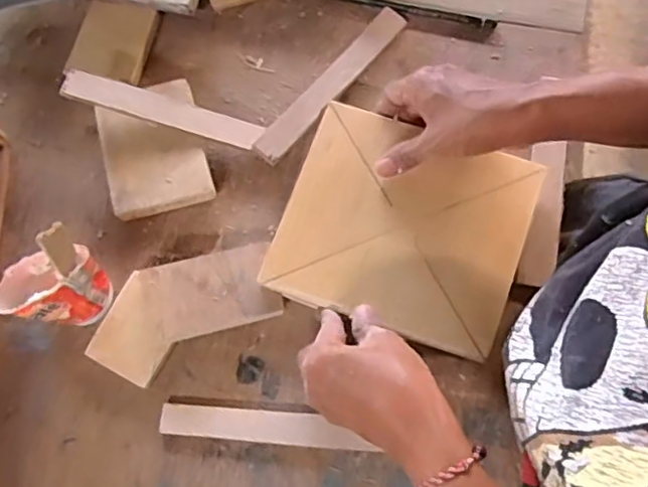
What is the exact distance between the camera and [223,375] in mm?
437

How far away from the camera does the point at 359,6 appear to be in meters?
0.516

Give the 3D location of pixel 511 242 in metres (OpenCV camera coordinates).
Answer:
(0.133, 0.000, 0.432)

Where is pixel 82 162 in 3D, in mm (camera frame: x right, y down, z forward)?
(-195, -65, 492)

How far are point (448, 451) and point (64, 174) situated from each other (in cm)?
36.2

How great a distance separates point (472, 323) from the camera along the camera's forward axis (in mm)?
413

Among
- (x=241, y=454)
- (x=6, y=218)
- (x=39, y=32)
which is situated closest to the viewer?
(x=241, y=454)

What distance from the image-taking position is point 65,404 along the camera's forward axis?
436mm

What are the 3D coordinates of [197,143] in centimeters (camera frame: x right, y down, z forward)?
(-9.7, -7.7, 47.0)

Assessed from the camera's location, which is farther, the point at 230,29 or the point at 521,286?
the point at 230,29

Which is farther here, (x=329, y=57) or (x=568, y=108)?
(x=329, y=57)

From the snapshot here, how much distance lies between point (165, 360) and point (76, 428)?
0.250 ft

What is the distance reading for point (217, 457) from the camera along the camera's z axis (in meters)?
0.419

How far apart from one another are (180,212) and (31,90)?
184 mm

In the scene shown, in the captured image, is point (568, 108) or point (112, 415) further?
point (112, 415)

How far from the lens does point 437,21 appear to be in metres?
0.503

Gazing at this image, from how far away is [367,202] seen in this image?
438mm

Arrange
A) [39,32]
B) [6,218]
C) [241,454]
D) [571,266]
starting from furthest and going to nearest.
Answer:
[39,32], [6,218], [241,454], [571,266]

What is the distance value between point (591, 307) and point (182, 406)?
0.915 feet

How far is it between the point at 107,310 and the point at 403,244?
8.69 inches

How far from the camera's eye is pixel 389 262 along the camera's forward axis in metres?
0.424

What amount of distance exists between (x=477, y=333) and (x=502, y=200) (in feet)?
0.317

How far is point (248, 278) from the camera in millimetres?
440
